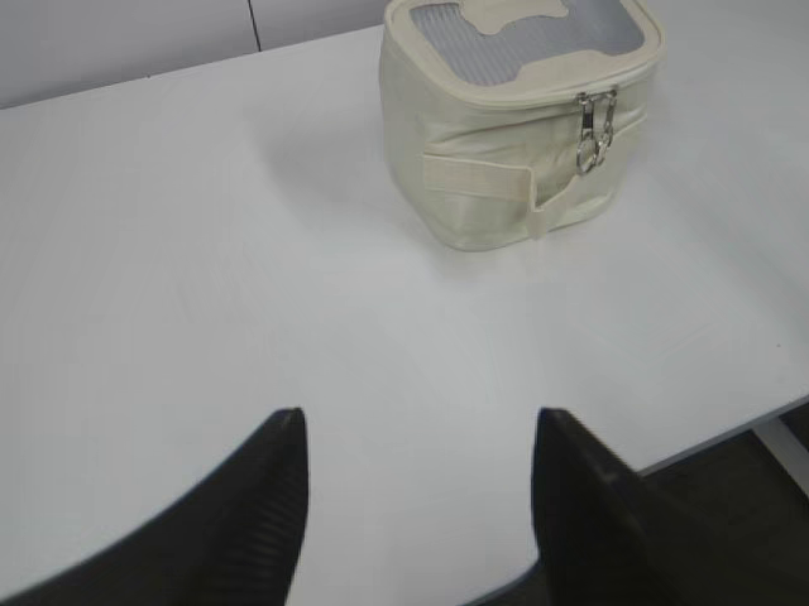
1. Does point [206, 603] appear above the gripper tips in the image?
No.
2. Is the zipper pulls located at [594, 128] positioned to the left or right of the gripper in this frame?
Going by the photo, right.
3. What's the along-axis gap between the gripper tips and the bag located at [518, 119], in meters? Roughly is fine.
Roughly 0.29m ahead of the tips.
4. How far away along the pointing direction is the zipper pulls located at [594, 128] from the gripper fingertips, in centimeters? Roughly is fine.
Close to 32cm.
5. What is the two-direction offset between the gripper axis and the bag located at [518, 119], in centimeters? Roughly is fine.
Move the gripper 6cm to the right and 3cm up.
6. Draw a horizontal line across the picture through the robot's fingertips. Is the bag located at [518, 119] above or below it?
The bag located at [518, 119] appears above the robot's fingertips in the picture.
